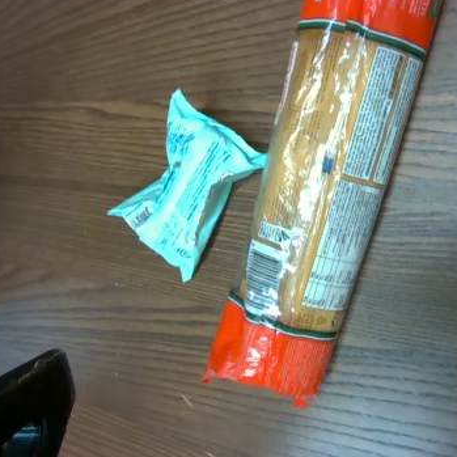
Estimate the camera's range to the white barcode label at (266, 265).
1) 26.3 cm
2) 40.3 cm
1)

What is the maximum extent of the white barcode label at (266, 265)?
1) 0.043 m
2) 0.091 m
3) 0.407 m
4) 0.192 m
1)

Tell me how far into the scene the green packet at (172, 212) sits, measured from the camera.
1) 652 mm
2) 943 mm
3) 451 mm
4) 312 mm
4)

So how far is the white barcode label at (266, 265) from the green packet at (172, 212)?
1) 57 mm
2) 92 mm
2)

